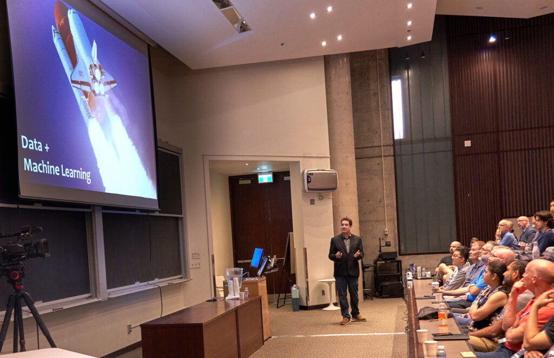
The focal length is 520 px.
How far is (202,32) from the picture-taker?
7.52m

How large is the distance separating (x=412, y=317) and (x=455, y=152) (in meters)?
8.03

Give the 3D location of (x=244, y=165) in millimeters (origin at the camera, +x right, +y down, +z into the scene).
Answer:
(-632, -261, 9953)

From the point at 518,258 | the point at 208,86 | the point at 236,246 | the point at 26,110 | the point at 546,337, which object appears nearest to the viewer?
the point at 546,337

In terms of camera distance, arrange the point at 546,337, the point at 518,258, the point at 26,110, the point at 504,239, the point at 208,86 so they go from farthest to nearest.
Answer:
the point at 208,86 > the point at 504,239 > the point at 518,258 > the point at 26,110 > the point at 546,337

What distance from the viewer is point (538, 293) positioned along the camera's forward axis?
3086 millimetres

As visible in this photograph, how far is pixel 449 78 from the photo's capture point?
11648 mm

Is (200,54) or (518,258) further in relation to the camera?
(200,54)

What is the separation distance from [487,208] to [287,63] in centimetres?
552

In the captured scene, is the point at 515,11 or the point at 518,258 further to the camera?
the point at 515,11

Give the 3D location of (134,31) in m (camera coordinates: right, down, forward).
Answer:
(-1.91, -1.98, 6.89)

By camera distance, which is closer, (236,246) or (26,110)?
(26,110)

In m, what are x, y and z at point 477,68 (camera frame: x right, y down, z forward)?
(4.50, -2.48, 11.54)

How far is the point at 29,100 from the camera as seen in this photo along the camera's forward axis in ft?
14.6

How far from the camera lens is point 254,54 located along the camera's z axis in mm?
8805

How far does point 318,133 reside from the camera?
32.0 ft

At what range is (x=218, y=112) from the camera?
912 centimetres

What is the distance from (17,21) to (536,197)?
34.4ft

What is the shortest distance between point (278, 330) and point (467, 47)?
7923mm

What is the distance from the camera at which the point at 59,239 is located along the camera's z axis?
5.38 meters

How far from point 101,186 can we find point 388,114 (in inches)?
312

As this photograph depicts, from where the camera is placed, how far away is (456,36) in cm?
1166

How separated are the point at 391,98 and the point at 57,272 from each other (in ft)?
28.4
